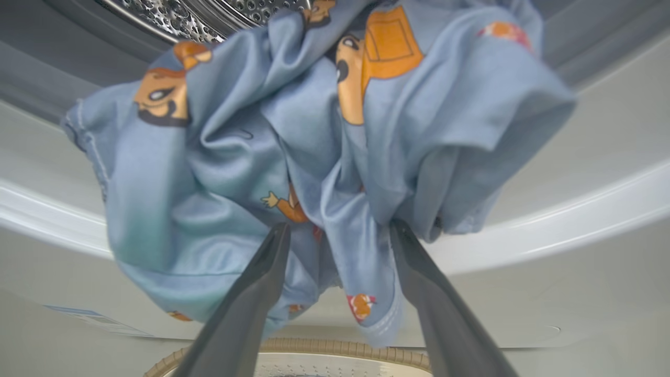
**Question:** The spot at pixel x=73, y=115 — depth? Use centimeters. Answer in a sentence.
**Answer:** Seen from the camera, the spot at pixel x=73, y=115 lies at a depth of 8.8 centimeters.

**Question:** How far back from the lens is the spot at pixel x=534, y=214? Use centimeters. Answer in a sentence.
**Answer:** The camera sees the spot at pixel x=534, y=214 at a depth of 14.0 centimeters.

**Question:** Any idea how far the spot at pixel x=64, y=135 is from the spot at pixel x=82, y=182? Use centimeters. Answer in a sentence.
**Answer:** In the real scene, the spot at pixel x=64, y=135 and the spot at pixel x=82, y=182 are separated by 3.2 centimeters, point to point.

